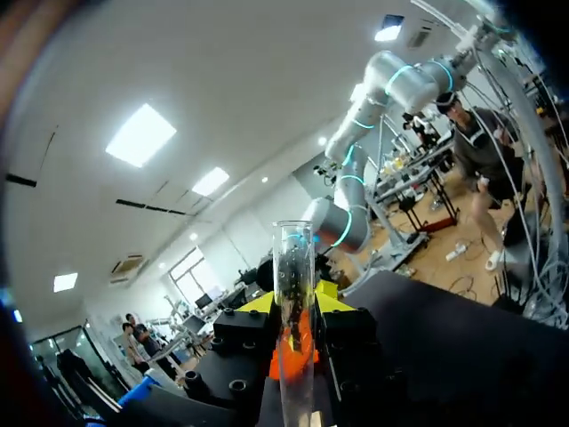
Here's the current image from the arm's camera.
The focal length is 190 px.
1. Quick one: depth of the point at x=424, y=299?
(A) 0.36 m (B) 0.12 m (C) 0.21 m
A
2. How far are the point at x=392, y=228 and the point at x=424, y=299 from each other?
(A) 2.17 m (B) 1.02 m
A
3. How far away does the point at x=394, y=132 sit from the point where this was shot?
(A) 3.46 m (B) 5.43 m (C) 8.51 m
B
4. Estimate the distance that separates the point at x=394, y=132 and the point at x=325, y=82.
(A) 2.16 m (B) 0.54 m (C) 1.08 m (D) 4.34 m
D
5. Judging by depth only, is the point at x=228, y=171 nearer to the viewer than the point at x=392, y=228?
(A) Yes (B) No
B
